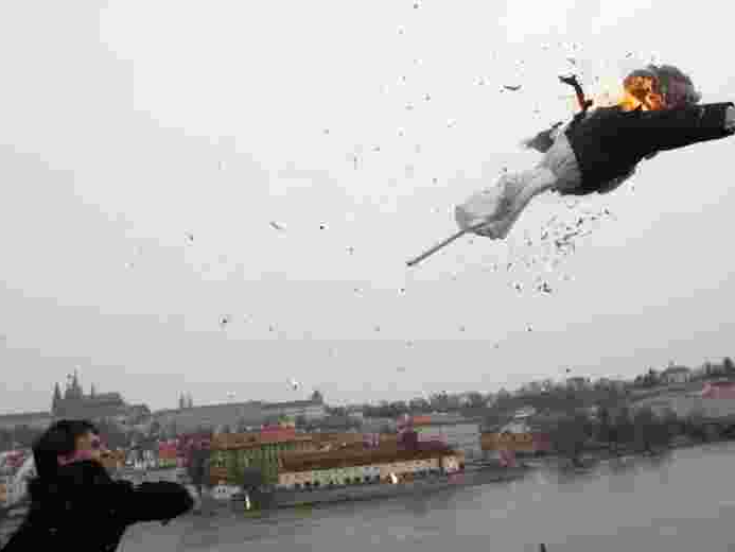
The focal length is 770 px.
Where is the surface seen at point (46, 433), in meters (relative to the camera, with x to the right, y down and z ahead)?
(-0.84, 0.41, 1.95)

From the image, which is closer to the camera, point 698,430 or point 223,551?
point 223,551

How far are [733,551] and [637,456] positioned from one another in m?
44.0

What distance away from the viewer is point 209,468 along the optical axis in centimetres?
5956

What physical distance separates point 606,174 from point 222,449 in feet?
199

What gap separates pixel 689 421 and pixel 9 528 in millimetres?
68335

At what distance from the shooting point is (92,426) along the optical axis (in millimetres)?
2019

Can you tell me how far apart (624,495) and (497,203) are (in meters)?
47.3

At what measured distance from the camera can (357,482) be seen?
2201 inches

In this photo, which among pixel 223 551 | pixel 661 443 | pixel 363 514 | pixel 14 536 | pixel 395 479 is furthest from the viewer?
pixel 661 443

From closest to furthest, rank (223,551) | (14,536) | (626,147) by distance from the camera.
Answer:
1. (14,536)
2. (626,147)
3. (223,551)

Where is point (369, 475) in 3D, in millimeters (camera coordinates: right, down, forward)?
(115, 14600, 56677)

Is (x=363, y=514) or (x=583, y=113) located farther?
(x=363, y=514)

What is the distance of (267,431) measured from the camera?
7423 cm

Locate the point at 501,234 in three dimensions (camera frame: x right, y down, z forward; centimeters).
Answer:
(54, -17, 317)

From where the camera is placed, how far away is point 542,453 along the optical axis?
7720 cm

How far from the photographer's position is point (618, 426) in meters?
77.9

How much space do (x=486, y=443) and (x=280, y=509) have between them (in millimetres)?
29512

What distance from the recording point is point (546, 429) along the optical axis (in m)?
78.5

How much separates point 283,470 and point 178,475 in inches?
476

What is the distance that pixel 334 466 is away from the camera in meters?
56.0

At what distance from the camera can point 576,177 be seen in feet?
9.86

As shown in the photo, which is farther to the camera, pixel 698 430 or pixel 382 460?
pixel 698 430
